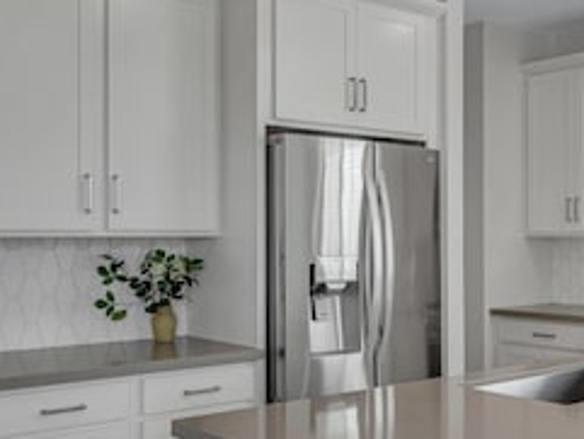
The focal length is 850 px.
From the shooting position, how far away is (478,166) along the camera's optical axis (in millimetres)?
5246

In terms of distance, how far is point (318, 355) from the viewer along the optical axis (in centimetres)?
347

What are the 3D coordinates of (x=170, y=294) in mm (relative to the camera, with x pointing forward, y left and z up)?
(3649, 514, -321)

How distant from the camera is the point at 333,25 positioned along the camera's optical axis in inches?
144

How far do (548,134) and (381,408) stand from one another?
349 centimetres

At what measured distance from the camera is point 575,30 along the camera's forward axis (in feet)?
18.0

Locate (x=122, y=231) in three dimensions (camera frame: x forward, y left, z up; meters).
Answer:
(3.35, 0.66, -0.05)

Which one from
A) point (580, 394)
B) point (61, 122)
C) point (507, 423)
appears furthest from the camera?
point (61, 122)

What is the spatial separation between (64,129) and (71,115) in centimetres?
6

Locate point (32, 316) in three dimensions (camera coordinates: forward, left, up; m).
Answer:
(3.43, 1.03, -0.39)

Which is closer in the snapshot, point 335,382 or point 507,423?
point 507,423

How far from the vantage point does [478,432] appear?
6.13 ft

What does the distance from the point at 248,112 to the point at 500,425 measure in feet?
6.23

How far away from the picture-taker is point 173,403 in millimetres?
3185

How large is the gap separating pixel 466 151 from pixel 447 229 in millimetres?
1514

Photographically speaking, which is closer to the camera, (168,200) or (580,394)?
(580,394)

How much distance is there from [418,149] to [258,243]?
34.2 inches

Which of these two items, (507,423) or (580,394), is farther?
(580,394)

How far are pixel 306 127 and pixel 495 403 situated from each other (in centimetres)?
171

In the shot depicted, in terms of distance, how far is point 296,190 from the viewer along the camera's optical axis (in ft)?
11.2

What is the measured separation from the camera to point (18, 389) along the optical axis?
2835 millimetres

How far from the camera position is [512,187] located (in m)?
5.36

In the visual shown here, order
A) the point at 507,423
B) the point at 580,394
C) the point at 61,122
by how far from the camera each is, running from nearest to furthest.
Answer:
the point at 507,423, the point at 580,394, the point at 61,122
